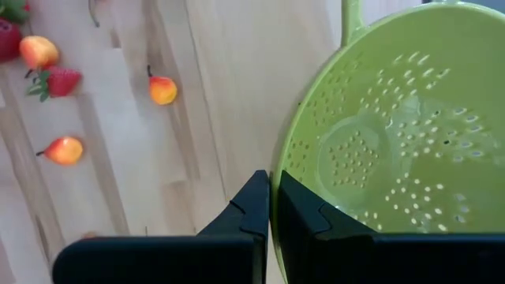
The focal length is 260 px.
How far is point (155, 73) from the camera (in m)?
0.311
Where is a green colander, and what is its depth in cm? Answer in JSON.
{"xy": [393, 149], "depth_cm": 16.3}
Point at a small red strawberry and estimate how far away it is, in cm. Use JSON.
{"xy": [55, 84], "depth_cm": 26.5}
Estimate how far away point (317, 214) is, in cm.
6.7
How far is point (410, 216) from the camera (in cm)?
15.9
